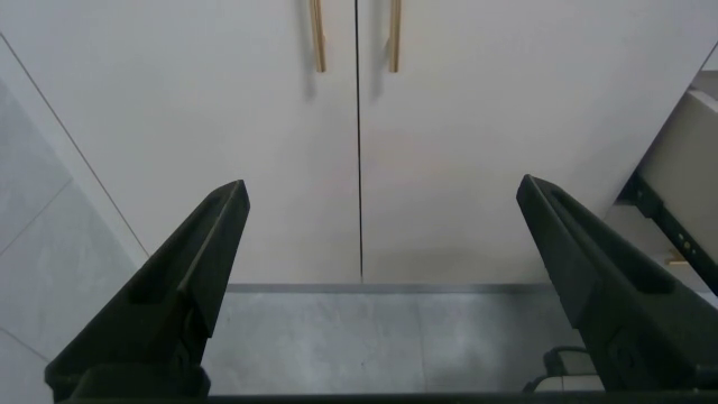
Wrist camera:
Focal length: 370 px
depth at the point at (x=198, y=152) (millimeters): 478
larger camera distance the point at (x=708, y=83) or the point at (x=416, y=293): point at (x=416, y=293)
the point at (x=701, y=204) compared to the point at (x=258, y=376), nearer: point at (x=701, y=204)
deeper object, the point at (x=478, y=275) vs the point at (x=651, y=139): point at (x=478, y=275)
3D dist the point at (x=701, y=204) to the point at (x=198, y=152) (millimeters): 626
